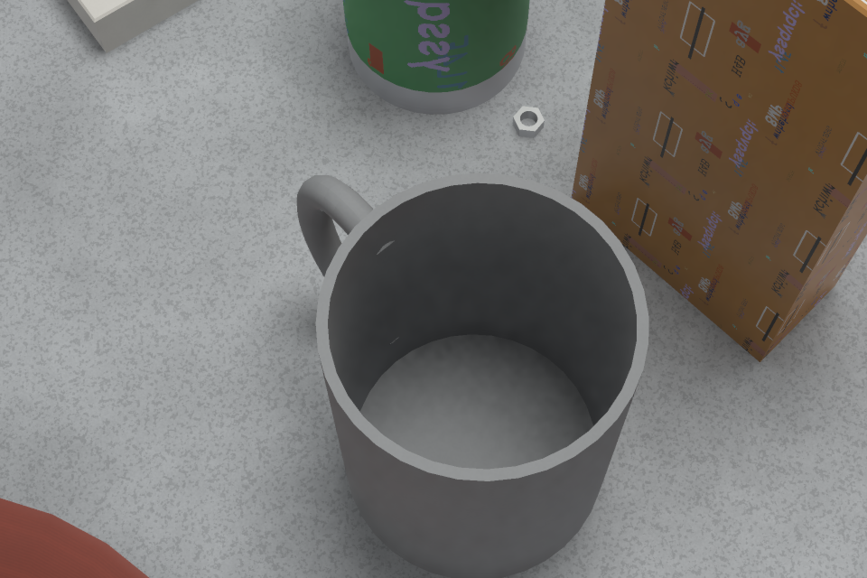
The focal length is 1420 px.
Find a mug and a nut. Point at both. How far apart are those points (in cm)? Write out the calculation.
Mug: pixel (473, 363), depth ≈ 46.4 cm
Nut: pixel (531, 115), depth ≈ 50.3 cm
Gap in the image plane ≈ 8.9 cm
Depth gap = 50.3 − 46.4 = 3.9 cm
Total distance = √(gap in the image plane² + depth gap²) = √(8.9² + 3.9²) = 9.7 cm
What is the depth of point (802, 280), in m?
0.408
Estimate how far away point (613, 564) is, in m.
0.441
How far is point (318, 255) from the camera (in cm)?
43.5
